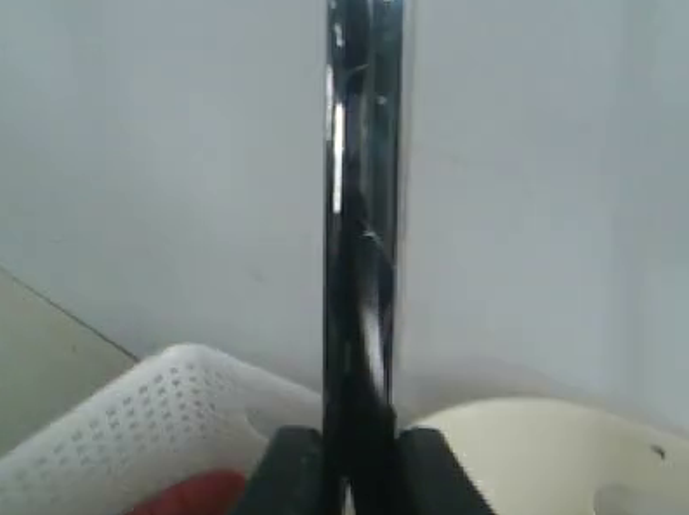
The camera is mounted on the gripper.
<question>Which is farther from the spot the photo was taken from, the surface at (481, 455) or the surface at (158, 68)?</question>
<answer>surface at (158, 68)</answer>
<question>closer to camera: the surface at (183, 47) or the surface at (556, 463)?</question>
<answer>surface at (556, 463)</answer>
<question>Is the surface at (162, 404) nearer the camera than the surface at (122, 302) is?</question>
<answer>yes</answer>
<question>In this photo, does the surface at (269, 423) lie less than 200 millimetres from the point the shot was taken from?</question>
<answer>no</answer>
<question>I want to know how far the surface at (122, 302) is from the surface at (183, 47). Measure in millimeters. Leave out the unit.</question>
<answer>242</answer>
